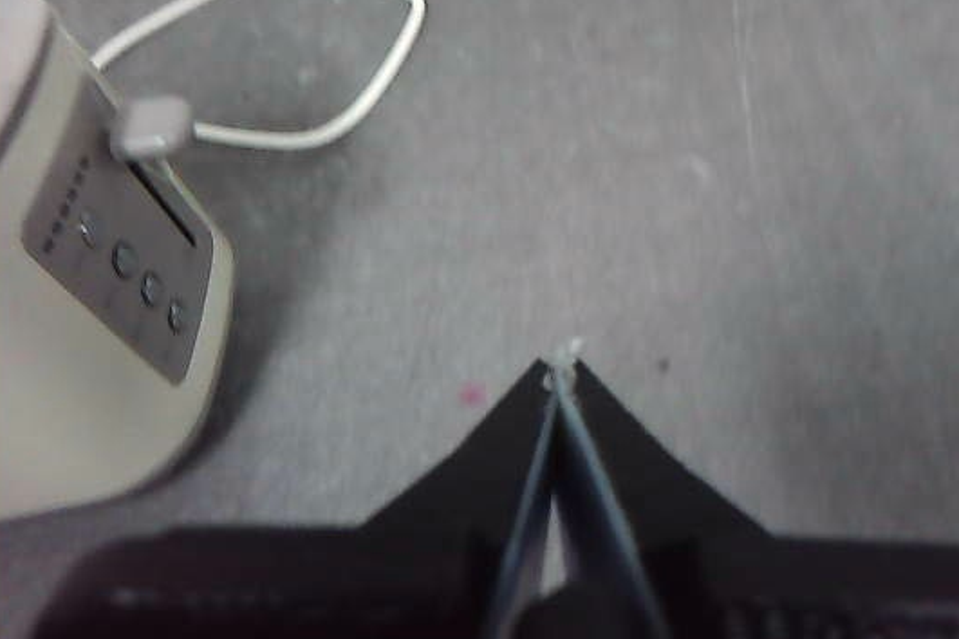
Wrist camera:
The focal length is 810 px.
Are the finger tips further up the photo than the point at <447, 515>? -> yes
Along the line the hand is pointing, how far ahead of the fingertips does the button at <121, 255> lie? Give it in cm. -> 16.6
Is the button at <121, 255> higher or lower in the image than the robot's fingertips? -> higher
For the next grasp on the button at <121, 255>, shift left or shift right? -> left
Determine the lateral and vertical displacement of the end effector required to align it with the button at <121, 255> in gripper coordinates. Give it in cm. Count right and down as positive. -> (-16.8, 5.2)
